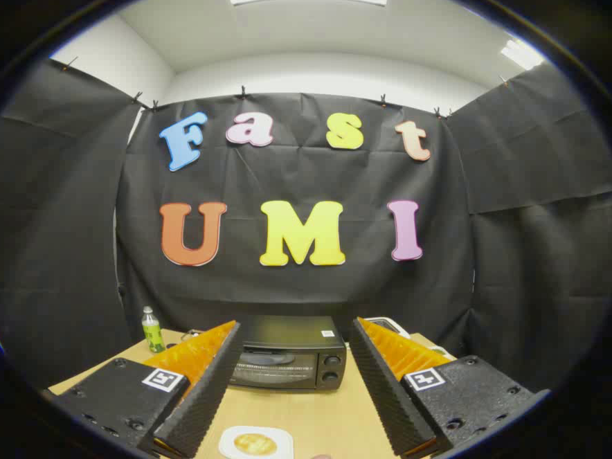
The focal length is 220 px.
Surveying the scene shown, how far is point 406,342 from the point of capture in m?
0.099

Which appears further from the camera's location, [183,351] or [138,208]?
[138,208]

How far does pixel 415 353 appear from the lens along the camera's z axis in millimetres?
85

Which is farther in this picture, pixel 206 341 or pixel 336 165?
pixel 336 165

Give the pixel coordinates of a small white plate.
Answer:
(279,457)

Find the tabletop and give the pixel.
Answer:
(327, 418)

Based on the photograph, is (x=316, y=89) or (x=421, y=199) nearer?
(x=421, y=199)

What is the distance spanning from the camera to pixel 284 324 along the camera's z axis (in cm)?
57.5

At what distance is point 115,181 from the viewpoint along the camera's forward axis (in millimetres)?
725

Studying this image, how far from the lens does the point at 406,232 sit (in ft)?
3.019

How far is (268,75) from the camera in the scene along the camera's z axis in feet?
3.593

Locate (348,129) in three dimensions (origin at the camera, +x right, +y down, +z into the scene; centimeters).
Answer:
(22.2, -58.9, 102.5)

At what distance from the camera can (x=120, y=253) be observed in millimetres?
758

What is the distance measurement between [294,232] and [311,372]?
0.612 metres

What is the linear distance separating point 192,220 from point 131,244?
12.87 inches

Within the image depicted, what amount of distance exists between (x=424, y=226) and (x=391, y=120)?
71.3 cm

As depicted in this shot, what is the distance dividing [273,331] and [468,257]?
1.013 meters

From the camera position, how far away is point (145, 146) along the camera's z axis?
0.842m

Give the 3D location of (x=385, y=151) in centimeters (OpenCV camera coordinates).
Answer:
(40.1, -44.9, 101.0)
